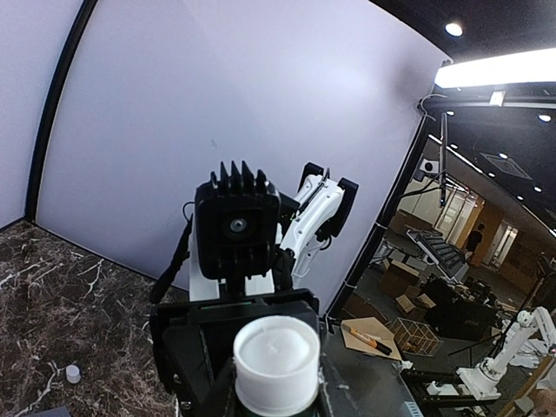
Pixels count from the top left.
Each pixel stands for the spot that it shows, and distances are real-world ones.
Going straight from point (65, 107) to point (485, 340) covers 4617mm.
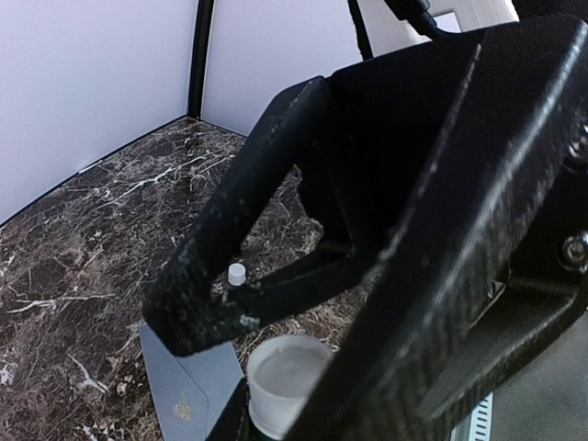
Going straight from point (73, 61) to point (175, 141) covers 309mm.
